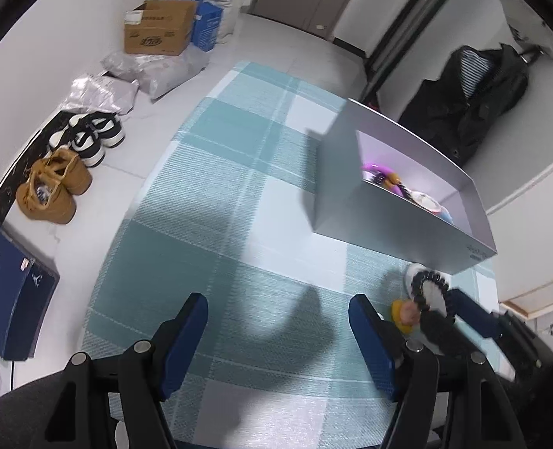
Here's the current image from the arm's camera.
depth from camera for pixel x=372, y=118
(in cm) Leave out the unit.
18.2
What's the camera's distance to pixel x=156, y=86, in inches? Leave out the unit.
27.2
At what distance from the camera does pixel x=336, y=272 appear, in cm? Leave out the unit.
16.3
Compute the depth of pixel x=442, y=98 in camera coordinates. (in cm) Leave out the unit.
40.2
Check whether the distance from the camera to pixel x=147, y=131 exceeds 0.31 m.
Yep
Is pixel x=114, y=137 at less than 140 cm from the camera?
Yep
